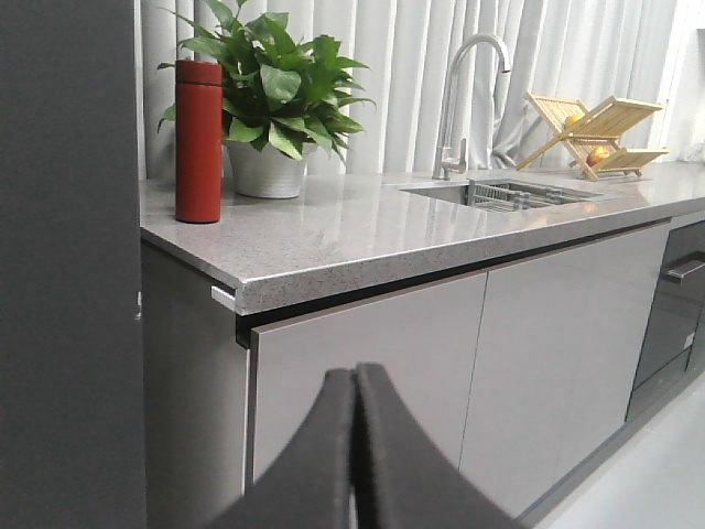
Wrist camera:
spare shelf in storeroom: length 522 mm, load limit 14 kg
[request] Relative to the camera, is point [611, 430] nearer than point [261, 510]?
[reply] No
[request] Answer this for the image: the potted plant near [270, 105] closer to the camera than the plain red bottle near [199, 142]?
[reply] No
[request] Is it more than 360 centimeters from the camera to point [366, 128]?
[reply] No
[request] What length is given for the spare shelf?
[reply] The spare shelf's length is given as 522 mm.
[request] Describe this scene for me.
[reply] This looks like a kitchen area with a speckled grey counter over pale cabinets, and pale curtains hanging behind it. A red bottle and a leafy plant in a light pot stand near the close end, with a sink, a tall curved tap and a folding wooden rack farther along. A dark panel fills the left side of the view.
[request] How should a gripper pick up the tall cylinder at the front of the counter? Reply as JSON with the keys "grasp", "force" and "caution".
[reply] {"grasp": "close the jaws around the middle of the body from the side", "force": "moderate, enough to stop it slipping", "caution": "keep it upright in case it holds liquid, and don't lift it by the cap"}
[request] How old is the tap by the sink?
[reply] Can't tell from the photo.
